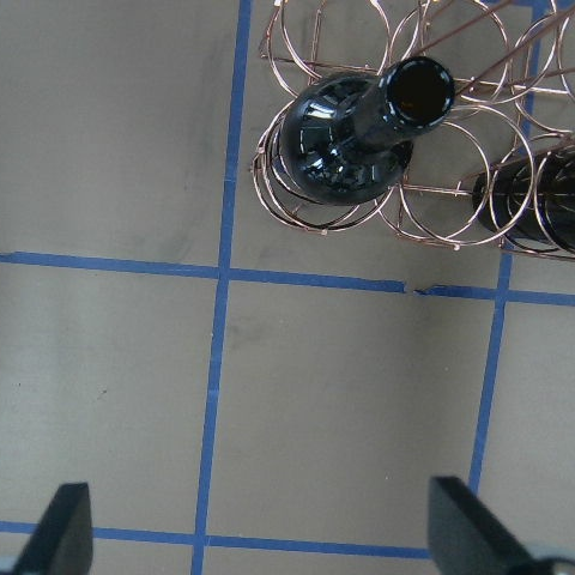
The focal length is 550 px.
**Question:** In the wrist camera's image, what's the vertical gap between the bottle at (346,134) and the gripper's pointing direction?
[A] 12.1 centimeters up
[B] 12.1 centimeters down
**Answer:** A

**Question:** How far does the TCP still need to travel forward to reach the level of the bottle at (346,134)?
[A] 2.9 centimeters
[B] 5.7 centimeters
[C] 22.6 centimeters
[D] 11.4 centimeters
**Answer:** D

**Question:** sideways move needed to align with the bottle at (346,134)?
[A] 5.0 centimeters right
[B] 5.0 centimeters left
**Answer:** A

